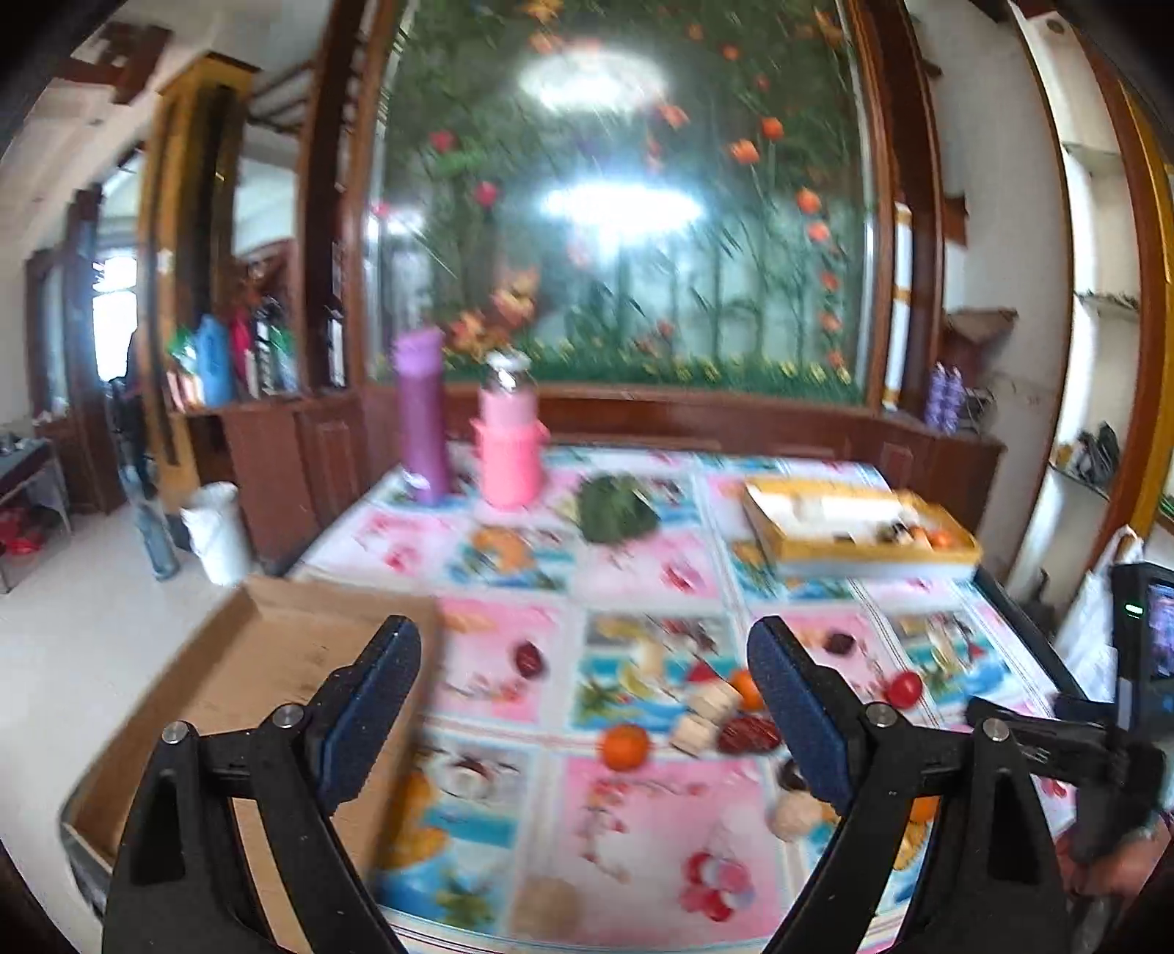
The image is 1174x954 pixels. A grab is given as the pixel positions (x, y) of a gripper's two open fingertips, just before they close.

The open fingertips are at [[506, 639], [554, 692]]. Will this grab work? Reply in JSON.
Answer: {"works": true}

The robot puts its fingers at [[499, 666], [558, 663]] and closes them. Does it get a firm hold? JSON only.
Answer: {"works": true}

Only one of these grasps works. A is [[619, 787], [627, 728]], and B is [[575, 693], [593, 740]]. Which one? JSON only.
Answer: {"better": "A", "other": "misses"}

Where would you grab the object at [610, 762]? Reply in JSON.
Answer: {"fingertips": [[588, 746], [658, 765]]}

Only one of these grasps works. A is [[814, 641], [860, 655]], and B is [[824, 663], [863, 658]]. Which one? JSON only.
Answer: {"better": "A", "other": "slips"}

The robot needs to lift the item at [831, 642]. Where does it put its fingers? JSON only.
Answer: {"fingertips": [[818, 649], [856, 647]]}

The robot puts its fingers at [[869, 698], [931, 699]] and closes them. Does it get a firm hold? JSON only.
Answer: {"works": true}

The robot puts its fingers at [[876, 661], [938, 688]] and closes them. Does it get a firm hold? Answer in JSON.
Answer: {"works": false, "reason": "misses"}

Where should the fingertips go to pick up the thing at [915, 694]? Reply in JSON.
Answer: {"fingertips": [[877, 674], [926, 721]]}

